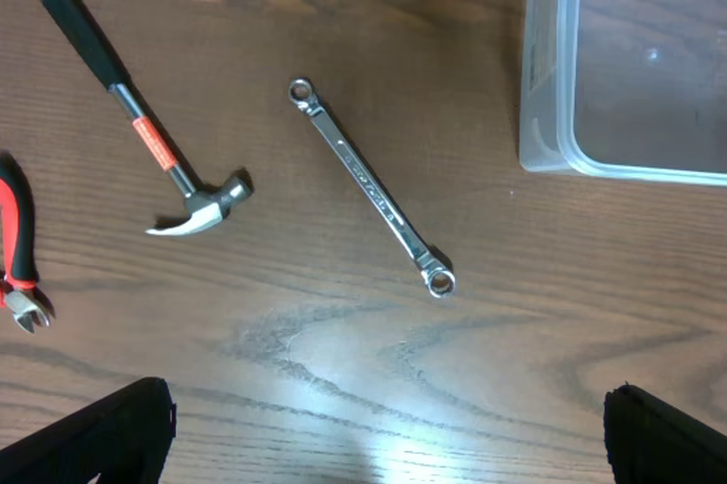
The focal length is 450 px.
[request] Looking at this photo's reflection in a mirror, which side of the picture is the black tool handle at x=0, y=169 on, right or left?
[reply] Right
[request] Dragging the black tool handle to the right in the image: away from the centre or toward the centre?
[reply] Toward the centre
